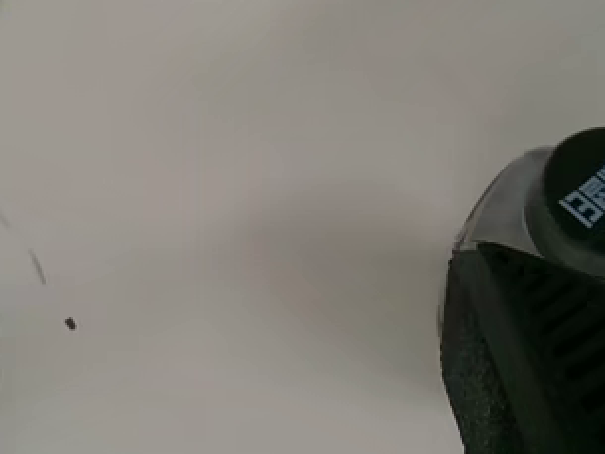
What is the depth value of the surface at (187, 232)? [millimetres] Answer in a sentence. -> Along the camera's viewing axis, the surface at (187, 232) is 385 mm out.
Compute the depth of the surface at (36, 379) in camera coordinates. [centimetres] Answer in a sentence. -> The surface at (36, 379) appears at a camera distance of 36.4 cm.
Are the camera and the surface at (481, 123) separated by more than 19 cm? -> Yes
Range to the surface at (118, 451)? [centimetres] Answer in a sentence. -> From the lens, the surface at (118, 451) is about 34.9 cm away.
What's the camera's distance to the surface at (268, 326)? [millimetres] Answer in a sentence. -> The surface at (268, 326) appears at a camera distance of 366 mm.
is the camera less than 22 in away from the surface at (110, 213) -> Yes
